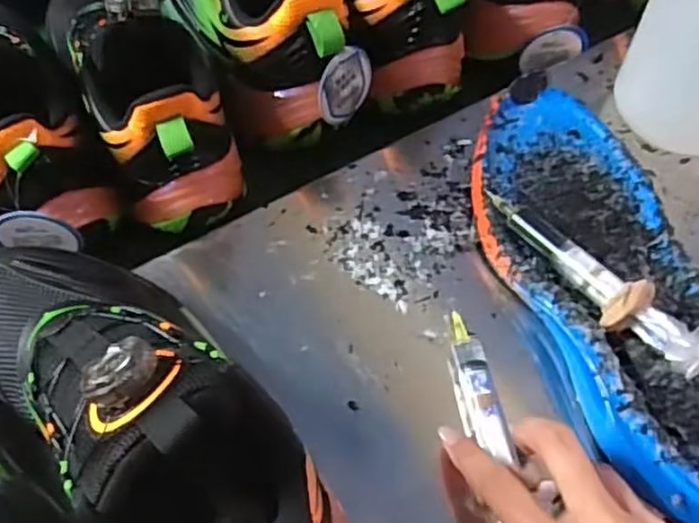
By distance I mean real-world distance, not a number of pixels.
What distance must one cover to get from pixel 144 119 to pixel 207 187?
69mm

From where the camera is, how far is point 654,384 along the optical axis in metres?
0.34

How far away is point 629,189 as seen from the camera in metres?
0.42

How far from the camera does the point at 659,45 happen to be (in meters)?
0.42

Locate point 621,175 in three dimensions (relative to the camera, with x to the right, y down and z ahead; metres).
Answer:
(0.162, -0.051, 0.423)

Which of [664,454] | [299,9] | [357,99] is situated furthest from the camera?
[357,99]

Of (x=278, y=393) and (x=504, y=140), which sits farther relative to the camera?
(x=504, y=140)

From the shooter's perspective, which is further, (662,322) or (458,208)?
(458,208)

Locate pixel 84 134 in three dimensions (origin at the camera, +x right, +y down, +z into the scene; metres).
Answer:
(-0.162, -0.078, 0.416)

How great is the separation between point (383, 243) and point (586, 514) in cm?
19.7

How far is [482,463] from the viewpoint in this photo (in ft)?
1.03

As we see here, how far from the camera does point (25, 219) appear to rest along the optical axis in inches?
14.65

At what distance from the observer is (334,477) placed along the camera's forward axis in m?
0.38

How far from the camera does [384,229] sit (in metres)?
0.43

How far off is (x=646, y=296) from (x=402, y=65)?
0.23 metres

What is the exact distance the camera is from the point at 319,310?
39.6 centimetres

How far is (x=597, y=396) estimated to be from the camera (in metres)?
0.35

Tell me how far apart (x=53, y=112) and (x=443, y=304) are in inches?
10.10

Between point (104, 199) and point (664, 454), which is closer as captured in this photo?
point (664, 454)

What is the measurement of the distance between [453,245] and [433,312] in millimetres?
49

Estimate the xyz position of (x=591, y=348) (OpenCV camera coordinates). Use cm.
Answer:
(11.8, 4.3, 34.4)

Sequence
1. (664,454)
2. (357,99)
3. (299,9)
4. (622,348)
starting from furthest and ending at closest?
(357,99), (299,9), (622,348), (664,454)

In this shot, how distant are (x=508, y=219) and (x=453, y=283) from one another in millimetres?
48
